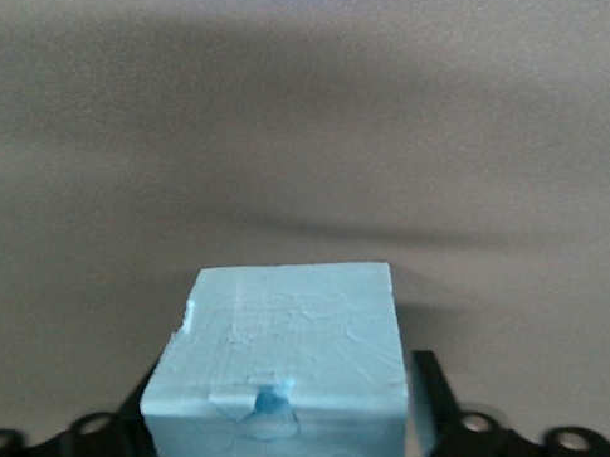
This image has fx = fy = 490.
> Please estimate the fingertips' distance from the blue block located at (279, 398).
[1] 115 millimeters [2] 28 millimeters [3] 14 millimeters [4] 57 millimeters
[4] 57 millimeters
